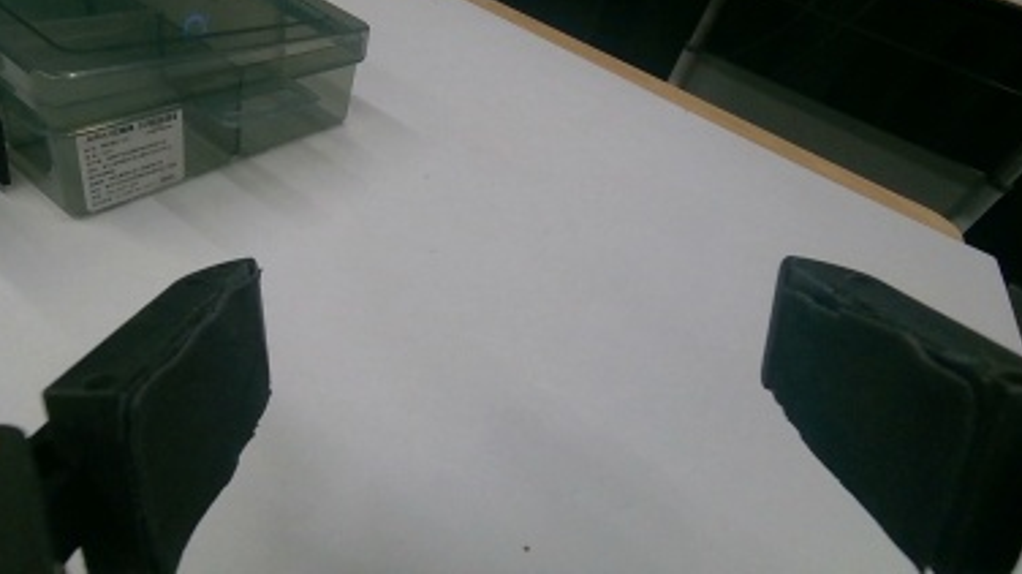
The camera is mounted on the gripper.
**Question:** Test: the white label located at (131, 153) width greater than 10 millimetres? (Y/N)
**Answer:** Y

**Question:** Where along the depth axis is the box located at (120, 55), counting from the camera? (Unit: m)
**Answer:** 0.175

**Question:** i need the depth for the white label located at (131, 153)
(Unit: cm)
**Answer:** 18.9

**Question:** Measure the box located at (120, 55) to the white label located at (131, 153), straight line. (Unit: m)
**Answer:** 0.031

